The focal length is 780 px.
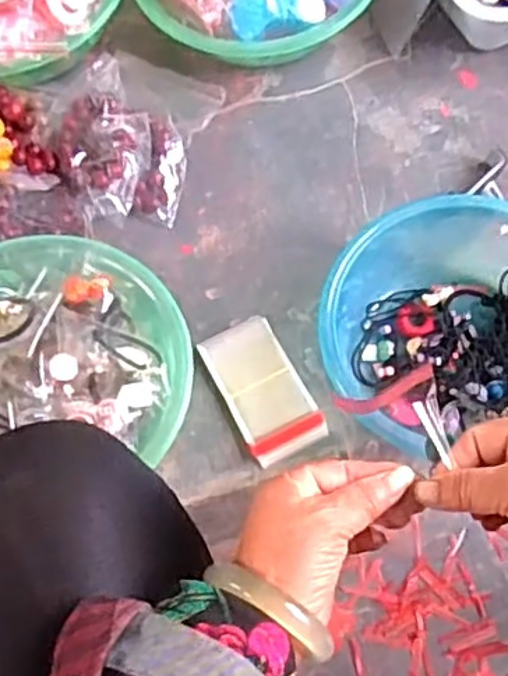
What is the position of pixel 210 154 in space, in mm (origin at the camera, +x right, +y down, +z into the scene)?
(-40, -172, 765)

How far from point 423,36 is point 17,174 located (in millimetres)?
423

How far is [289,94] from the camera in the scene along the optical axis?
2.603 feet

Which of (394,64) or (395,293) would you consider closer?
(395,293)

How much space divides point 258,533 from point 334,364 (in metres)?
0.252

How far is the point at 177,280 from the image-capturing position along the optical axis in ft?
2.369

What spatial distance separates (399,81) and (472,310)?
254 millimetres

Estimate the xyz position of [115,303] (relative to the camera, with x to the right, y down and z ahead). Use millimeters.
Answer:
(-111, -27, 645)

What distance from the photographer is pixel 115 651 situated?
13.23 inches

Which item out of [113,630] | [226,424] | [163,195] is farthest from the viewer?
[163,195]

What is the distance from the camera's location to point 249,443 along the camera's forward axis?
2.119 feet

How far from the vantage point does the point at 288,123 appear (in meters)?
0.777

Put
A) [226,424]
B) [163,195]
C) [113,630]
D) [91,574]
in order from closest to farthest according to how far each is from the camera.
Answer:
[113,630] → [91,574] → [226,424] → [163,195]

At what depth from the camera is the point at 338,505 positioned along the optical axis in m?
0.387

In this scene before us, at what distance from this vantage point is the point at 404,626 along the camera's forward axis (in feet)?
2.464

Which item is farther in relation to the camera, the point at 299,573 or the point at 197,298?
the point at 197,298

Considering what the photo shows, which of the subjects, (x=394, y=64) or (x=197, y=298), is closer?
(x=197, y=298)

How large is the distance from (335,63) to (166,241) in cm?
25.7

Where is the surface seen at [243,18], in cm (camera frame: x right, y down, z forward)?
(-0.8, -28.7, 74.4)

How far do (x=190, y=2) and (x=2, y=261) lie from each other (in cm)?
29.4

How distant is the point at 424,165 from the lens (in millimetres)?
754

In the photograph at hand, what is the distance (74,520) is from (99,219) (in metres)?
0.388

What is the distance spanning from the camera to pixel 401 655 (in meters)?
0.740
